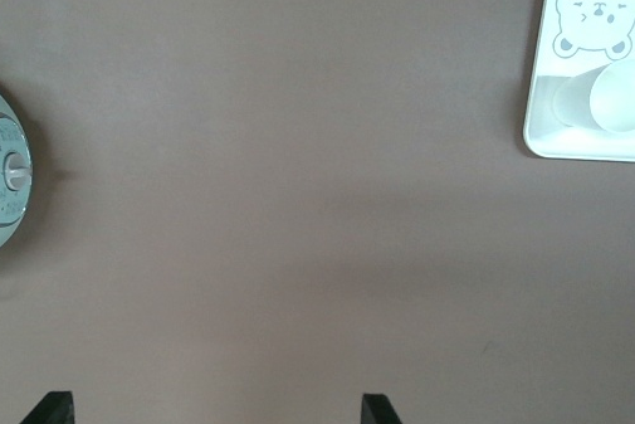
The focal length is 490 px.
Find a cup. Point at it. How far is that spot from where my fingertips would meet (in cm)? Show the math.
Where the fingertips would meet: pixel (217, 420), depth ≈ 16.4 cm
Cup: pixel (602, 98), depth ≈ 50.7 cm
Ahead = object depth - fingertip depth = 50.7 - 16.4 = 34.3 cm
Right of the fingertips ≈ 38.3 cm
Down from the fingertips ≈ -20.6 cm
Distance = √(ahead² + right² + down²) = √(34.3² + 38.3² + (-20.6)²) = 55.4 cm
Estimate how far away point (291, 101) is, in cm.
58.6
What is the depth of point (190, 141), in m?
0.595
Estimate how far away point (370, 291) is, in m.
0.633
